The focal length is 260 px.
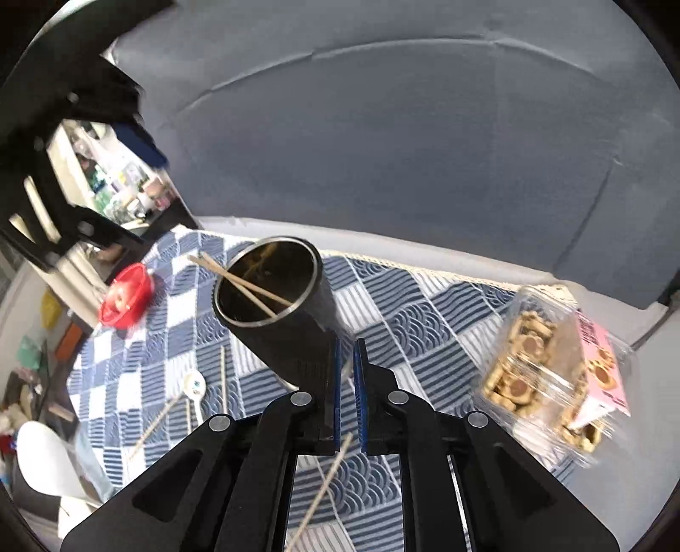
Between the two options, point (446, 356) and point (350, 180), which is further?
point (350, 180)

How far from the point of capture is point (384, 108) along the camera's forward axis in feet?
0.84

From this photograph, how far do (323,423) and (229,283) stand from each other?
7.86 inches

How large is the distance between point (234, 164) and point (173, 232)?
349mm

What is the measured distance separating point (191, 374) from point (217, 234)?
35.8 cm

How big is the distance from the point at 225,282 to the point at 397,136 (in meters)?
0.26

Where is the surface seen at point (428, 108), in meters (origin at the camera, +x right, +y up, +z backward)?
(0.100, 0.195, -0.234)

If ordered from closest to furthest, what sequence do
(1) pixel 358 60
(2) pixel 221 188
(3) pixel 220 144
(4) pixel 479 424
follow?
1. (4) pixel 479 424
2. (1) pixel 358 60
3. (3) pixel 220 144
4. (2) pixel 221 188

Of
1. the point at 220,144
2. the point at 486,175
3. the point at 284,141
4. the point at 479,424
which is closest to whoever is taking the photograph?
the point at 479,424

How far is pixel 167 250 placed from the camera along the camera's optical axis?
592mm

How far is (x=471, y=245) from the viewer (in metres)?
0.36

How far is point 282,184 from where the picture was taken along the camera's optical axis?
1.445 ft

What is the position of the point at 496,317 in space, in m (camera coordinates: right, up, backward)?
(0.213, -0.047, -0.307)

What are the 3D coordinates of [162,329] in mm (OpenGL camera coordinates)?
(-347, -92, -425)

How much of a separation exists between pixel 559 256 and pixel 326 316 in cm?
34.4

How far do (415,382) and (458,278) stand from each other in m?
0.17

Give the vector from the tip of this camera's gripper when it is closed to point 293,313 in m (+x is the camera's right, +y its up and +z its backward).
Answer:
(-0.035, 0.014, -0.063)

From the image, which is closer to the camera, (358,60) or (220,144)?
(358,60)

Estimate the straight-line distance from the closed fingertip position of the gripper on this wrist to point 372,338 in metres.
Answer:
0.21

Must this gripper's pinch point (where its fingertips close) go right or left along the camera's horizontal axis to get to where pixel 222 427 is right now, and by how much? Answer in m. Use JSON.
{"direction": "left", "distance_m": 0.035}

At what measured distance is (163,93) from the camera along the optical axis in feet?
1.15

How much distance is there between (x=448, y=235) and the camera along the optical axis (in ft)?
1.21

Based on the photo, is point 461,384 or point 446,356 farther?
point 446,356

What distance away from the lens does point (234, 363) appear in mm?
352

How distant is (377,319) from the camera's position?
351mm

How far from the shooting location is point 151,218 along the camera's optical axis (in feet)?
2.08

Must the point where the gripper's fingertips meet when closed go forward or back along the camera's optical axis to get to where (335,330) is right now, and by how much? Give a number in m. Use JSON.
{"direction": "forward", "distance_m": 0.125}
